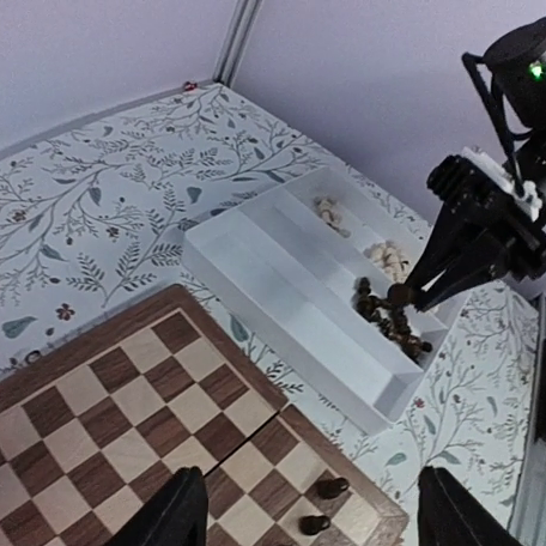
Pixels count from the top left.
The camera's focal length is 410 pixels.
The brown-and-cream checked board located at x=49, y=460 sideways from the fingers: how far? [centimeters] A rough figure will do.
The arm's lateral step to align the jaws with the brown-and-cream checked board located at x=49, y=460 is 18 cm to the left.
In the gripper's frame of reference, is the dark pawn located at x=310, y=526 up or down from the jaws' axis, and how much? [centimeters] A rough figure will do.
From the hand camera's perspective, the dark pawn located at x=310, y=526 is offset from the gripper centerline by 18 cm down.
whats the distance to the white tray located at x=281, y=270 from the gripper fingers
[centimeters] A rough figure will do.
The white tray located at x=281, y=270 sits 35 cm from the gripper's fingertips.
How far forward of the tool tip is the brown-and-cream checked board located at x=49, y=460, along the tool axis? [centimeters] A rough figure will do.
Depth-wise, along the approach, the brown-and-cream checked board located at x=49, y=460 lies in front of the fingers by 8 cm.
how far ahead along the gripper direction is the dark pawn located at x=310, y=526
[centimeters] A rough figure will do.
The axial distance from the jaws to the dark pawn located at x=310, y=526 is 9 cm.
